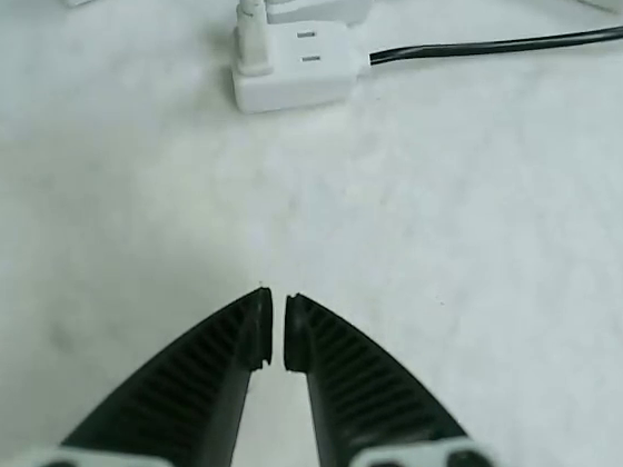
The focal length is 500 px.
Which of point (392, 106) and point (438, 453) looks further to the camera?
point (392, 106)

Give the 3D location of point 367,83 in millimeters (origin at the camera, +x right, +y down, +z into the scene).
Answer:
(24, -65, 220)

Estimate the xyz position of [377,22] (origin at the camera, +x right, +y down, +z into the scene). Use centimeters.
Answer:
(3.0, -9.6, 23.2)

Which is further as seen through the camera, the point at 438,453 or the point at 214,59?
the point at 214,59

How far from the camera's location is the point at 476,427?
168 mm

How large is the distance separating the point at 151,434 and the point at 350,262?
0.382 ft

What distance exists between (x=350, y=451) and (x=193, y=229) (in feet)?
0.42

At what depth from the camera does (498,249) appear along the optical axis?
192mm

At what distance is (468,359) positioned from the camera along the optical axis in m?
0.18

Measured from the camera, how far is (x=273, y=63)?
0.663 feet

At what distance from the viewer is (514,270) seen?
0.19 metres

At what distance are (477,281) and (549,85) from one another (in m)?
0.10

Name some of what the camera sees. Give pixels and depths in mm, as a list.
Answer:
- plug (255, 35): 189 mm

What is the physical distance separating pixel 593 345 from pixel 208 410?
0.15m

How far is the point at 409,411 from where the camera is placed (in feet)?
0.30

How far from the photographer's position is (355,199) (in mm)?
199

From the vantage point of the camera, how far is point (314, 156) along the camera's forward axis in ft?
0.68

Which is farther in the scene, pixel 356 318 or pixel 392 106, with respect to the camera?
pixel 392 106
